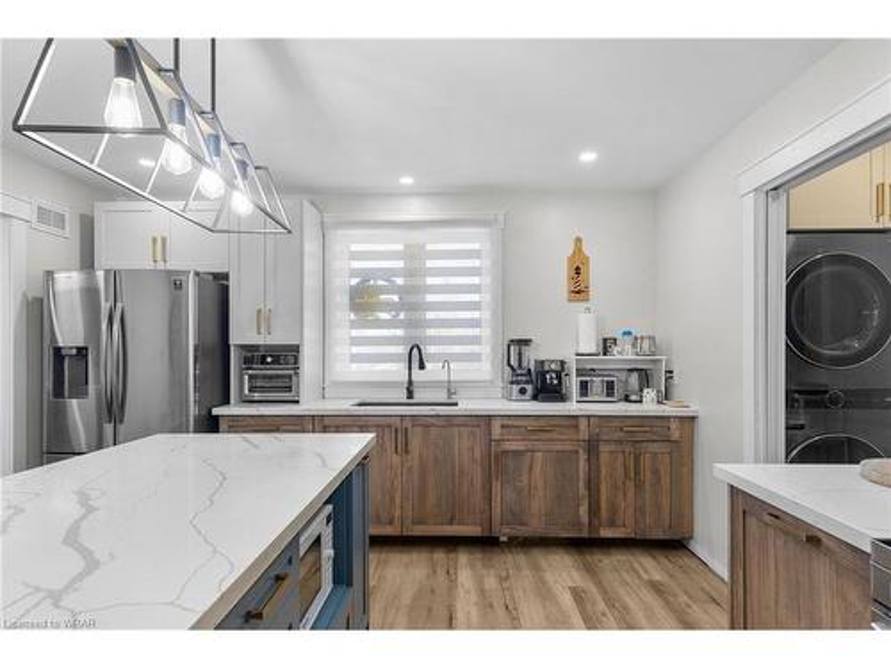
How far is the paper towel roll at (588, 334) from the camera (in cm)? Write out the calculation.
Edges: (587, 306), (587, 355)
Real span ≈ 35.7 cm
Apparent span = 355 - 306 = 49 px
Focal length ≈ 510 px
Depth = focal length · real span / apparent span = 510 · 35.7 / 49 = 371.6 cm
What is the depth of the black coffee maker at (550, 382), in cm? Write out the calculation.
Edges: (550, 359), (550, 401)
Real span ≈ 30.7 cm
Apparent span = 401 - 359 = 42 px
Depth = focal length · real span / apparent span = 510 · 30.7 / 42 = 372.8 cm
